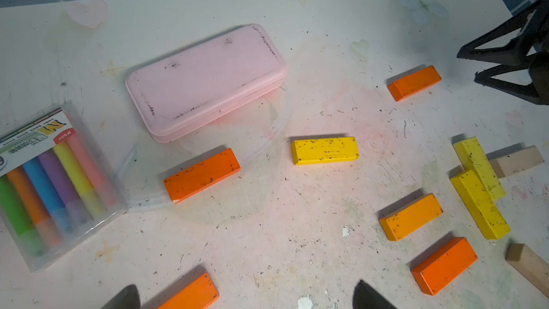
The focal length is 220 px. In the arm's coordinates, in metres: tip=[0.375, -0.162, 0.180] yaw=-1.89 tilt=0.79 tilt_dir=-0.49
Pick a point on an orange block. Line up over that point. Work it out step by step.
Orange block: pixel (452, 259)
Going straight down, the gripper lands at: (222, 254)
Offset right in the picture ≈ 0.293 m
Offset up in the picture ≈ -0.008 m
Picture right, in the arm's axes = (cos(yaw), sin(yaw)) = (cos(-1.89), sin(-1.89)) = (-0.314, -0.949)
Picture up, in the arm's axes = (-sin(yaw), cos(yaw)) = (0.949, -0.314)
Move = offset right · picture right + offset up · picture up = 0.293 · (-0.314, -0.949) + (-0.008) · (0.949, -0.314) = (-0.100, -0.276) m
Goal = tip + move = (0.375, -0.162) + (-0.100, -0.276) = (0.275, -0.438) m
Length of the move = √((-0.100)² + (-0.276)²) = 0.294 m
Lined up to begin with (within 0.02 m)? 0.294 ≥ 0.02, so no
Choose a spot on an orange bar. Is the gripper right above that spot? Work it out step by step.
Orange bar: pixel (187, 304)
Going straight down, the gripper lands at: (222, 254)
Offset right in the picture ≈ -0.035 m
Offset up in the picture ≈ -0.044 m
Picture right, in the arm's axes = (cos(yaw), sin(yaw)) = (cos(-1.89), sin(-1.89)) = (-0.314, -0.949)
Picture up, in the arm's axes = (-sin(yaw), cos(yaw)) = (0.949, -0.314)
Move = offset right · picture right + offset up · picture up = -0.035 · (-0.314, -0.949) + (-0.044) · (0.949, -0.314) = (-0.031, 0.047) m
Goal = tip + move = (0.375, -0.162) + (-0.031, 0.047) = (0.344, -0.115) m
Length of the move = √((-0.031)² + 0.047²) = 0.056 m
Lined up (within 0.02 m)? 0.056 ≥ 0.02, so no
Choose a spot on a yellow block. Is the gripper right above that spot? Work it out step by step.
Yellow block: pixel (486, 215)
Going straight down, the gripper lands at: (222, 254)
Offset right in the picture ≈ 0.361 m
Offset up in the picture ≈ 0.045 m
Picture right, in the arm's axes = (cos(yaw), sin(yaw)) = (cos(-1.89), sin(-1.89)) = (-0.314, -0.949)
Picture up, in the arm's axes = (-sin(yaw), cos(yaw)) = (0.949, -0.314)
Move = offset right · picture right + offset up · picture up = 0.361 · (-0.314, -0.949) + 0.045 · (0.949, -0.314) = (-0.071, -0.357) m
Goal = tip + move = (0.375, -0.162) + (-0.071, -0.357) = (0.304, -0.519) m
Length of the move = √((-0.071)² + (-0.357)²) = 0.364 m
Lined up (within 0.02 m)? 0.364 ≥ 0.02, so no
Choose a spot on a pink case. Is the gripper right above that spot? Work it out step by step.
Pink case: pixel (199, 83)
Going straight down, the gripper lands at: (222, 254)
Offset right in the picture ≈ -0.036 m
Offset up in the picture ≈ 0.187 m
Picture right, in the arm's axes = (cos(yaw), sin(yaw)) = (cos(-1.89), sin(-1.89)) = (-0.314, -0.949)
Picture up, in the arm's axes = (-sin(yaw), cos(yaw)) = (0.949, -0.314)
Move = offset right · picture right + offset up · picture up = -0.036 · (-0.314, -0.949) + 0.187 · (0.949, -0.314) = (0.189, -0.025) m
Goal = tip + move = (0.375, -0.162) + (0.189, -0.025) = (0.564, -0.187) m
Length of the move = √(0.189² + (-0.025)²) = 0.191 m
Lined up (within 0.02 m)? 0.191 ≥ 0.02, so no
